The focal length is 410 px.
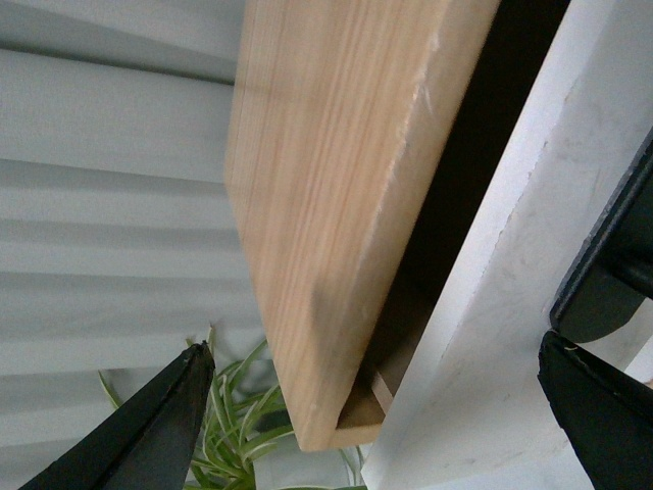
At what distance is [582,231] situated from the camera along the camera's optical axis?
8.6 centimetres

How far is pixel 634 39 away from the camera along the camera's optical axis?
6.7cm

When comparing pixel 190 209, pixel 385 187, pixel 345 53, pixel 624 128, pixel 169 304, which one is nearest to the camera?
pixel 624 128

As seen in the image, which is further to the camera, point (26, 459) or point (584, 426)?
point (26, 459)

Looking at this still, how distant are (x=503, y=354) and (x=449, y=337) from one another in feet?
0.062

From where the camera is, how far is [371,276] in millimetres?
111

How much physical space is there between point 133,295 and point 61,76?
0.242 m

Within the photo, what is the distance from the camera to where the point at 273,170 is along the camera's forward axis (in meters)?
0.195

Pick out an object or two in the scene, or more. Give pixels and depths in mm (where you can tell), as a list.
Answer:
- white pot [298,471]
- case [338,203]: 123 mm

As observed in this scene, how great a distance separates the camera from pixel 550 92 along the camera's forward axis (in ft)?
0.232

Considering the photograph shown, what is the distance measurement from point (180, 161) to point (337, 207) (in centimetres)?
31.6

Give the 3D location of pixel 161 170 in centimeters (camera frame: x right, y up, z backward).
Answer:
(-16.1, 7.8, -39.5)

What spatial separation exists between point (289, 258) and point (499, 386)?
0.297 feet

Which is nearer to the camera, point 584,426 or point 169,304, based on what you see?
point 584,426

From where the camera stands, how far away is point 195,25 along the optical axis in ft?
1.133

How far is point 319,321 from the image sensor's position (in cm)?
13.3

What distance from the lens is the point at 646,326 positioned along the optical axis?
12.1 centimetres

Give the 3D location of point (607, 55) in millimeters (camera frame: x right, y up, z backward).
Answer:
(47, 32, -67)
